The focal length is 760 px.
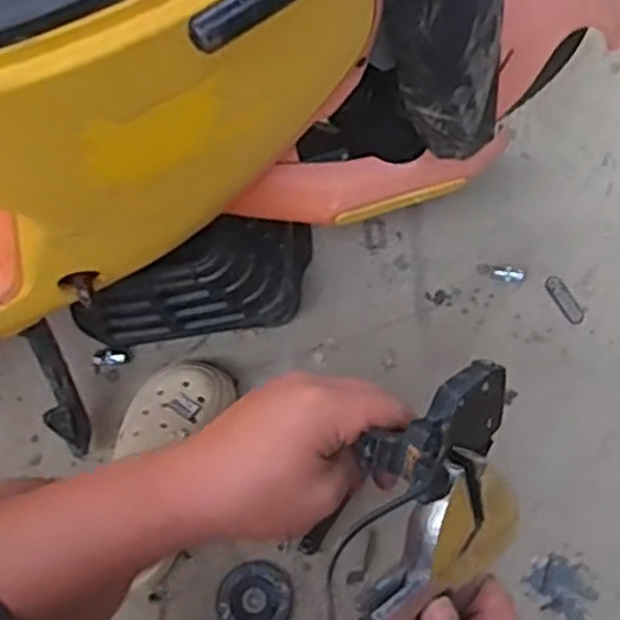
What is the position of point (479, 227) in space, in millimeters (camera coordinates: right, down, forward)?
(227, -108, 1010)

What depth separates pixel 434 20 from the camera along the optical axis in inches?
21.16

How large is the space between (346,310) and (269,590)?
1.189 feet

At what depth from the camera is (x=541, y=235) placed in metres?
0.992

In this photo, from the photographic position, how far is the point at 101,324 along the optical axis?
0.919m

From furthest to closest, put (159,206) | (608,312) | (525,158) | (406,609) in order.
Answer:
(525,158) > (608,312) > (159,206) > (406,609)

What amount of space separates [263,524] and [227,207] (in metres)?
0.410

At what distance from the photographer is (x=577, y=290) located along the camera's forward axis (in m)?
0.962

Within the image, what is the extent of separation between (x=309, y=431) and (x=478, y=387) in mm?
85

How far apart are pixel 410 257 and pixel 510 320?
154mm

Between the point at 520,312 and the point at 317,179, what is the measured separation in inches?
14.56

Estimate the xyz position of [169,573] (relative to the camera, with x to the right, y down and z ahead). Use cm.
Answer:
(-16.5, 31.1, 89.4)

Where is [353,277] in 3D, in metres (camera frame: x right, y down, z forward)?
(0.059, -0.041, 1.002)

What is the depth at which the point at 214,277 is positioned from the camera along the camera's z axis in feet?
2.774

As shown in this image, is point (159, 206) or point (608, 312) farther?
point (608, 312)

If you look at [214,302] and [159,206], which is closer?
[159,206]

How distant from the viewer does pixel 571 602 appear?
0.844 metres

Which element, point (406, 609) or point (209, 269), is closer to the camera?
point (406, 609)

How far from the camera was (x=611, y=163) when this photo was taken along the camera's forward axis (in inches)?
40.20

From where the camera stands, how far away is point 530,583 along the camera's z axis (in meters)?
0.857

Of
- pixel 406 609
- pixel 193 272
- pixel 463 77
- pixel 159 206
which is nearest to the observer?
pixel 406 609

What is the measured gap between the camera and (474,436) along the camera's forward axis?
36.9cm

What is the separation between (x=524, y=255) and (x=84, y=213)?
58.1 centimetres
